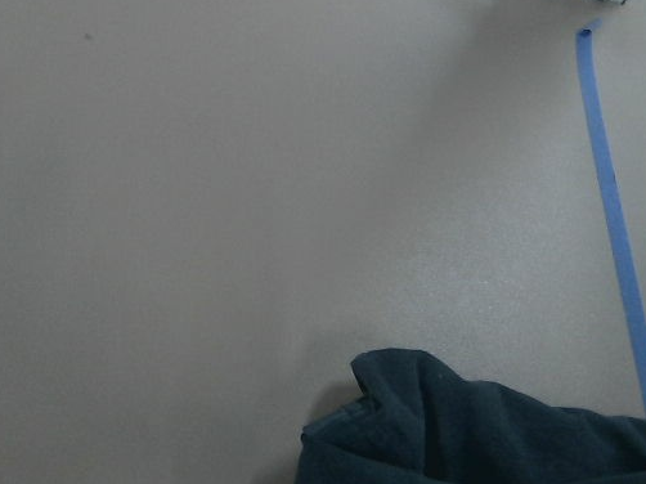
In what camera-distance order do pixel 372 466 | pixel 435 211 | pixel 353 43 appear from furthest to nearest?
pixel 353 43
pixel 435 211
pixel 372 466

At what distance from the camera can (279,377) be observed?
241 millimetres

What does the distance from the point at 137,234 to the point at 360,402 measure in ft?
0.40

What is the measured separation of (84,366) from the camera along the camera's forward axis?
0.23m

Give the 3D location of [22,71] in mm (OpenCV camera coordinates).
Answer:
(-148, -84, 291)

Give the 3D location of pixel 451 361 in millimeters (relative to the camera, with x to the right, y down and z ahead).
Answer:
(54, 51, 256)

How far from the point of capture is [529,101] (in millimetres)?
336

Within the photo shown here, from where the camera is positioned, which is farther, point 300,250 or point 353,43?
point 353,43

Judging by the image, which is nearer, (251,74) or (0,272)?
(0,272)

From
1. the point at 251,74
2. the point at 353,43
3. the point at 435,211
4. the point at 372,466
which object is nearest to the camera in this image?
the point at 372,466

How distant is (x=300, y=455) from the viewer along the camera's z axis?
0.696 ft

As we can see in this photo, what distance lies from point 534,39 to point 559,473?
9.77 inches

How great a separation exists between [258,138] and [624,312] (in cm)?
19.1

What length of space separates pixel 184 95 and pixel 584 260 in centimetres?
21.1

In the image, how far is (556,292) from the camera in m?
0.28

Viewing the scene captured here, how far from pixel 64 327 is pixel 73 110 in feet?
0.36

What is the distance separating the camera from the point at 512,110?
0.33 m

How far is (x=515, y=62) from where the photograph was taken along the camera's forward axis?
348 millimetres

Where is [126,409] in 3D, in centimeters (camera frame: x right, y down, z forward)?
(-7.5, 6.4, 22.4)

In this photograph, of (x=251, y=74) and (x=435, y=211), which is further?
(x=251, y=74)

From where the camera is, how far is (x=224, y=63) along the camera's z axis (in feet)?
1.03

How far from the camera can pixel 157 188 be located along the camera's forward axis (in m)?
0.27

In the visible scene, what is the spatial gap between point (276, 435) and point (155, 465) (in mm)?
46
